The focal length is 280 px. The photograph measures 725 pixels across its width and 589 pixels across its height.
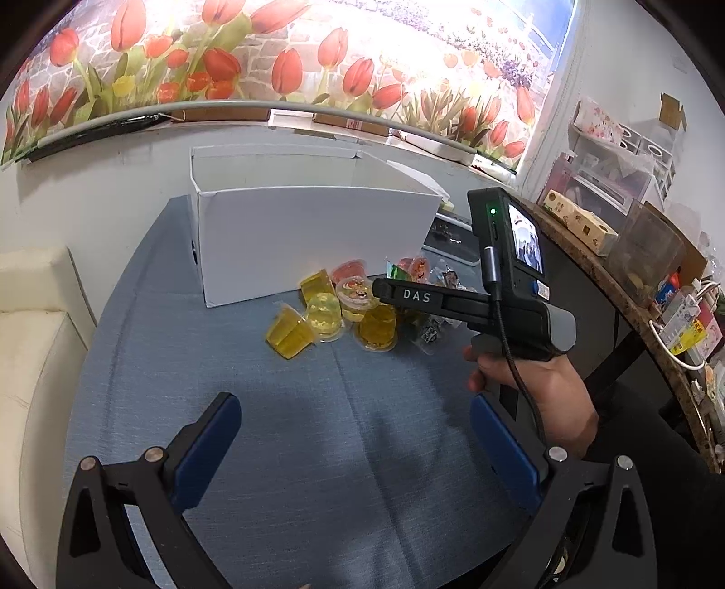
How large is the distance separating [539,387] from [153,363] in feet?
0.981

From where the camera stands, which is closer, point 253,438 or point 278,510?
point 278,510

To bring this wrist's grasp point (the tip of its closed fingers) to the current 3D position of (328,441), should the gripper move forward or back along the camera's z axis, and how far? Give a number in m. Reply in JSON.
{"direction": "forward", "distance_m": 0.061}

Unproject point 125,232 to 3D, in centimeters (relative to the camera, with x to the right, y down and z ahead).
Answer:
(-55.9, -19.7, 47.5)

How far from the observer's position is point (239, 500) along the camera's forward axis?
141mm

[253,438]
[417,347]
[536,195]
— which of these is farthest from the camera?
[536,195]

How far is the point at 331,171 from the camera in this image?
432 millimetres

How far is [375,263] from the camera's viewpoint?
1.132 feet

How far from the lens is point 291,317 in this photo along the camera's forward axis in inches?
9.00

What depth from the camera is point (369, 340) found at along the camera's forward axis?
27.1 cm

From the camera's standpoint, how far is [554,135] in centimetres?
58.6

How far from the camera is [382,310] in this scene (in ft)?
0.883

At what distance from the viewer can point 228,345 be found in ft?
0.750

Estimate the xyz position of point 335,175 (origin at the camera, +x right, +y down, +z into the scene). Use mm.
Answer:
(-38, -241, 442)

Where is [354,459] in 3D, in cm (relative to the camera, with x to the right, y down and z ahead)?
(-0.3, 10.7, 18.5)

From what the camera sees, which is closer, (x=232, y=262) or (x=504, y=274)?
(x=504, y=274)

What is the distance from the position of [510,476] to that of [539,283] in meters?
0.150

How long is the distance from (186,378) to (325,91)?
553 millimetres

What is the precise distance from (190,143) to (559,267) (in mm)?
1522

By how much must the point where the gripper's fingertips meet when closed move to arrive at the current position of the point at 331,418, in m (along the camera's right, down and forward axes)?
(-0.020, 0.047, 0.076)

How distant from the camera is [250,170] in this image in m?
0.353

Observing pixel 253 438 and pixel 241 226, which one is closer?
pixel 253 438

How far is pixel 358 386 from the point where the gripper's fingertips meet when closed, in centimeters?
10.8

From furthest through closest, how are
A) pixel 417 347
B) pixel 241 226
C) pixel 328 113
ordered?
1. pixel 328 113
2. pixel 417 347
3. pixel 241 226

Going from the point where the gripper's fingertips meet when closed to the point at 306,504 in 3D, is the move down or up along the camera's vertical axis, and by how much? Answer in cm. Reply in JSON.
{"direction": "down", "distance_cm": 9.3}

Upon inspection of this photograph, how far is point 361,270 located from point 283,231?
103mm

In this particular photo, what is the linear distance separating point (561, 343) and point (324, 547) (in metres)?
0.196
